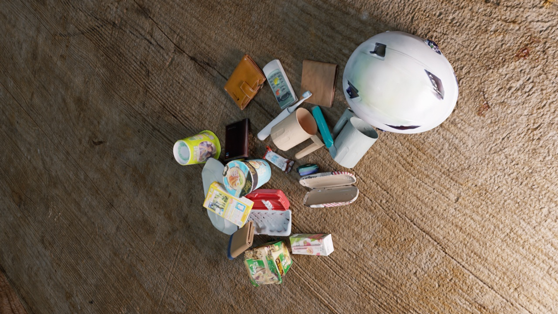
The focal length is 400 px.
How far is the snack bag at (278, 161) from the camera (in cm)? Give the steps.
Edge pixels: (265, 152), (291, 168)
Real size ≈ 9.1 cm
Size in pixels = sqrt((291 - 265)^2 + (168 - 152)^2) = 31 px
Distance = focal length * real size / size in pixels = 400 * 9.1 / 31 = 117.4 cm
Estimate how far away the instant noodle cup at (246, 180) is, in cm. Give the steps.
Edge pixels: (222, 177), (270, 177)
Real size ≈ 14.2 cm
Size in pixels = 270 - 222 = 48 px
Distance = focal length * real size / size in pixels = 400 * 14.2 / 48 = 118.3 cm
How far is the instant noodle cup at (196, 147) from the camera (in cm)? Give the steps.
Edge pixels: (173, 155), (219, 141)
Real size ≈ 15.5 cm
Size in pixels = sqrt((219 - 173)^2 + (155 - 141)^2) = 48 px
Distance = focal length * real size / size in pixels = 400 * 15.5 / 48 = 129.2 cm
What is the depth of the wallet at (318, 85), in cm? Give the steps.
Edge pixels: (320, 61), (315, 104)
Real size ≈ 11.5 cm
Size in pixels = sqrt((320 - 315)^2 + (104 - 61)^2) = 43 px
Distance = focal length * real size / size in pixels = 400 * 11.5 / 43 = 107.0 cm
